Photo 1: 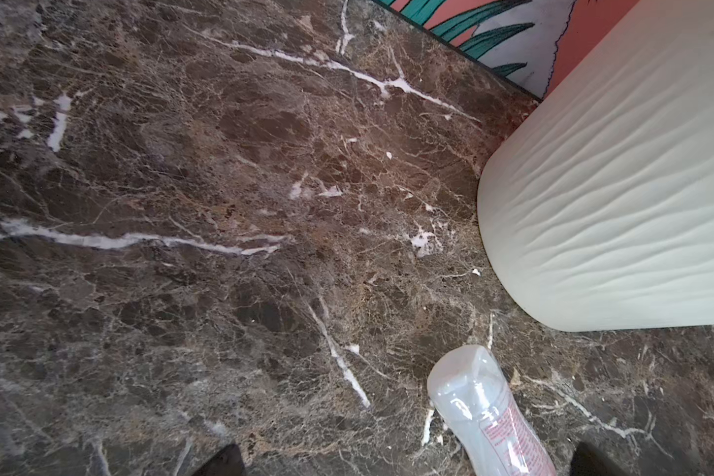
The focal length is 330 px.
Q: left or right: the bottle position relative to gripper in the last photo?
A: right
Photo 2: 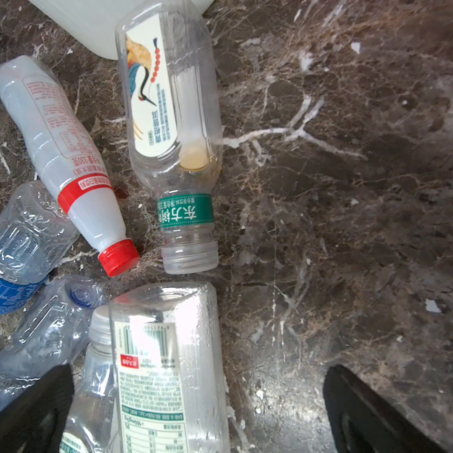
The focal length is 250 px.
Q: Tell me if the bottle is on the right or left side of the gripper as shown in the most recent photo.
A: left
